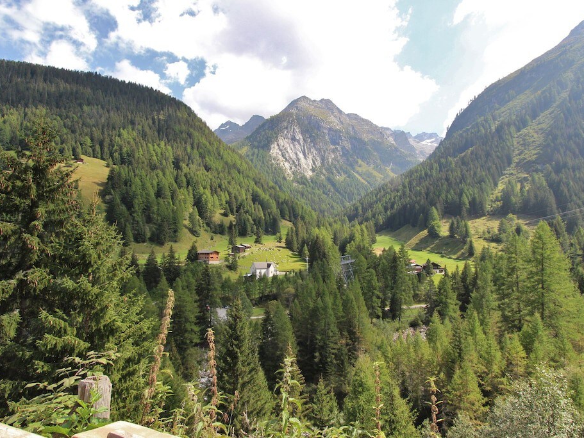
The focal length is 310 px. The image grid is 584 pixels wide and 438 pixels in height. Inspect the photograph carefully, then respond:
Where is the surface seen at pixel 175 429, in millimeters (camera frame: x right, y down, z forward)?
(-1621, 2966, 4386)

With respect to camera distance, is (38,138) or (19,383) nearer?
(19,383)

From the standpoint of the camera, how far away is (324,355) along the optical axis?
37646 millimetres

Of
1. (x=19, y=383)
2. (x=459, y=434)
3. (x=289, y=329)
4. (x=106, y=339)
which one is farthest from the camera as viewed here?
(x=289, y=329)

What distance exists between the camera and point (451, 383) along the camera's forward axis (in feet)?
79.1

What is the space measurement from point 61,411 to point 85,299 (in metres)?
8.24

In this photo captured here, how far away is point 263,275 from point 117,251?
63.3 metres

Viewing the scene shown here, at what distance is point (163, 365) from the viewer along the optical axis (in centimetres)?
2030

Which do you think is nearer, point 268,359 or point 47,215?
point 47,215

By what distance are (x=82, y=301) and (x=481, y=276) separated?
54.8m

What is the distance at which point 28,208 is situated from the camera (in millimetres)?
11091

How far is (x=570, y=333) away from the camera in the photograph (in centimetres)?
2566

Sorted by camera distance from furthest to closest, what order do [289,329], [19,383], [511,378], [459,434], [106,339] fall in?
[289,329], [511,378], [459,434], [106,339], [19,383]

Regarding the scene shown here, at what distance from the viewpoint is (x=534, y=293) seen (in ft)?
91.2

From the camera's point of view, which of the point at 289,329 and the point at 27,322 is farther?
the point at 289,329

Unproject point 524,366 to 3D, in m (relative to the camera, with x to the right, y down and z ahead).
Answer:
(17.23, 10.93, 22.23)

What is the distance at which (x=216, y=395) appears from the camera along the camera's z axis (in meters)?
4.64

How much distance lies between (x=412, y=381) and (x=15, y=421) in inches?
1338

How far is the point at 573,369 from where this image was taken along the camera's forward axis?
1908 centimetres

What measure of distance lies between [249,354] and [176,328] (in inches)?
807

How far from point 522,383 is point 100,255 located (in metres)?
20.9

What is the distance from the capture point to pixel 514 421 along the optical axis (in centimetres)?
1404

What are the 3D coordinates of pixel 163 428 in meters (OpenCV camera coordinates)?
(-2.06, 3.37, 5.02)
